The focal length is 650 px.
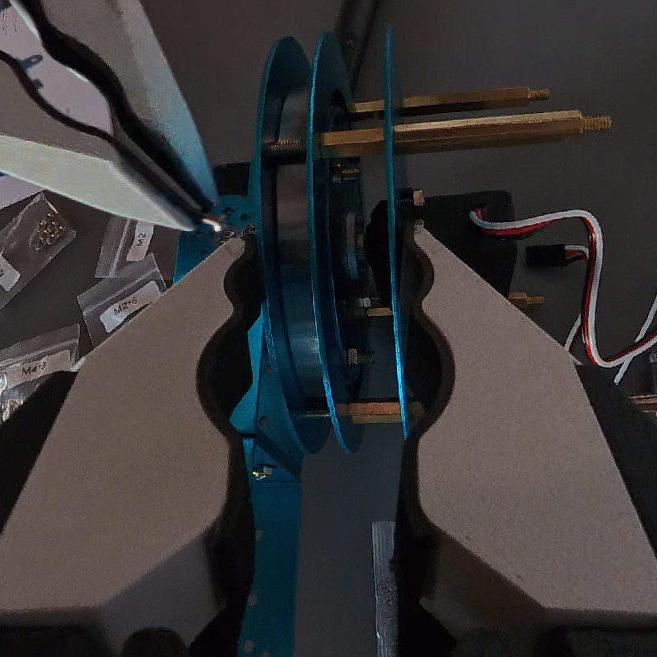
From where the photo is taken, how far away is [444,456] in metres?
0.08

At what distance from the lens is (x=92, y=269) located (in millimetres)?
301

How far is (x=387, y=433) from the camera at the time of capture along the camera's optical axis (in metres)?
0.23

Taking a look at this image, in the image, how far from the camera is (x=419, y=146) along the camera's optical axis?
14.2cm

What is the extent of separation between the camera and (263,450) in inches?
5.87

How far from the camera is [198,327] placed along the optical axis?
0.10 metres

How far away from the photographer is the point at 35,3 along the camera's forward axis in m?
0.13

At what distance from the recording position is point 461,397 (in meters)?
0.09

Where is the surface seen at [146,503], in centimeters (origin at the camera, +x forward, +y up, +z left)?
(7.6, -2.0, 2.1)

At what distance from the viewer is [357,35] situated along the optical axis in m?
0.28

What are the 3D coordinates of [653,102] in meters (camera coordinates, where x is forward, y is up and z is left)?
(0.244, 0.088, -0.125)
